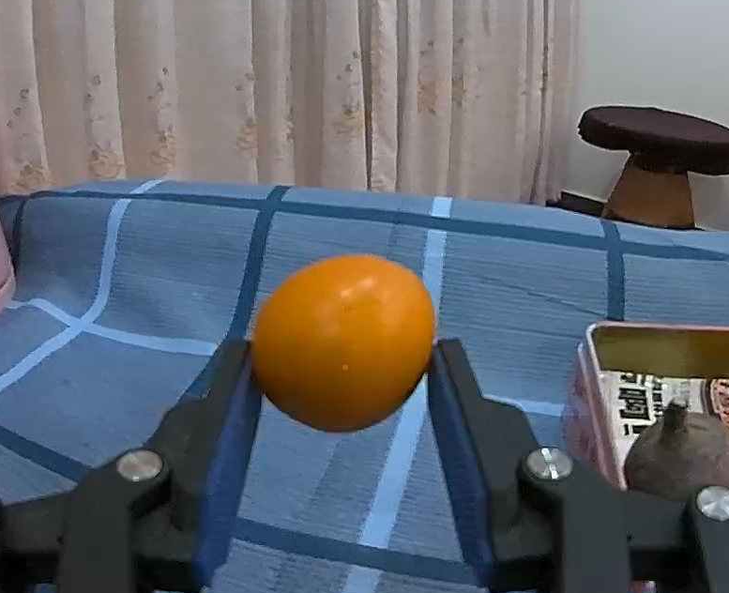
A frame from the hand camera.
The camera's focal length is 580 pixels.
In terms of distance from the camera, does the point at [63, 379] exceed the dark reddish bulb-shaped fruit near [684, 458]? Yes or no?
yes
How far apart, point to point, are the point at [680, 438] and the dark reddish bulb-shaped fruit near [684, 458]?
around 8 millimeters
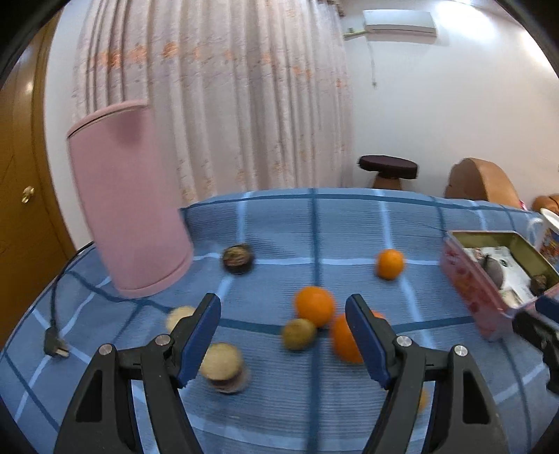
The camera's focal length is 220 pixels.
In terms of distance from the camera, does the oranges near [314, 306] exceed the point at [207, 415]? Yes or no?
yes
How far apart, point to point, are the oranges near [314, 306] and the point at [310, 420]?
around 97 millimeters
